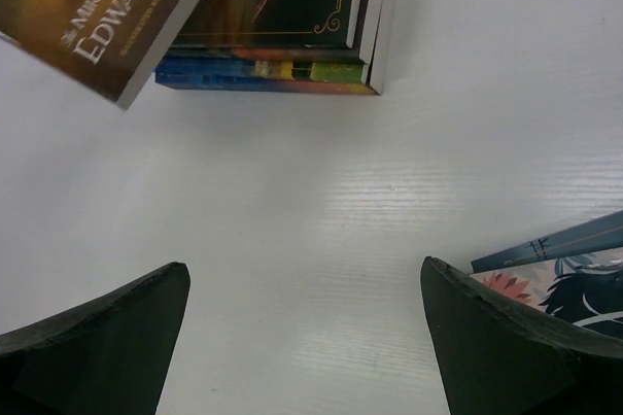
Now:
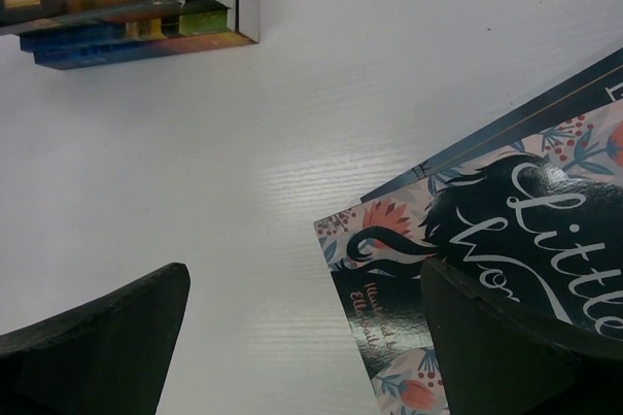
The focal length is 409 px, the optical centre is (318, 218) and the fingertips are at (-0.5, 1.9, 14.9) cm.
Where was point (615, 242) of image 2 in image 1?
out of view
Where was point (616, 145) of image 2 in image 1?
out of view
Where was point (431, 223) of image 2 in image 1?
[553, 305]
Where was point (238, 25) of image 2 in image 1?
[369, 79]
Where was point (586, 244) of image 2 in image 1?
out of view
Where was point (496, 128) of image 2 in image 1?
out of view
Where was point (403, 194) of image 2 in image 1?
[526, 270]
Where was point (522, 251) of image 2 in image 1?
out of view
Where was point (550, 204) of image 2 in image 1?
out of view
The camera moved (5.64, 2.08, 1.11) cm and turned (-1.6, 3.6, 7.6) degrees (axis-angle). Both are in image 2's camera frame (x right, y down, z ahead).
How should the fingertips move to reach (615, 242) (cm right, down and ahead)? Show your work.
In image 1: out of view, so can't triangulate
Depth by eye ~ 17.5 cm
Right of the camera ~ 12.9 cm
Down from the camera ~ 1.1 cm
Offset = (right, down, depth) - fingertips = (12.9, 1.1, 17.5) - (-0.5, 1.9, 14.9) = (13.4, -0.8, 2.6) cm
Is that point where the fingertips would close? no
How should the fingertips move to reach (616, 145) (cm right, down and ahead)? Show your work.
In image 1: out of view, so can't triangulate
Depth by eye ~ 17.4 cm
Right of the camera ~ 12.9 cm
Down from the camera ~ -3.1 cm
Offset = (right, down, depth) - fingertips = (12.9, -3.1, 17.4) - (-0.5, 1.9, 14.9) = (13.4, -5.0, 2.5) cm
Is that point where the fingertips would close? no
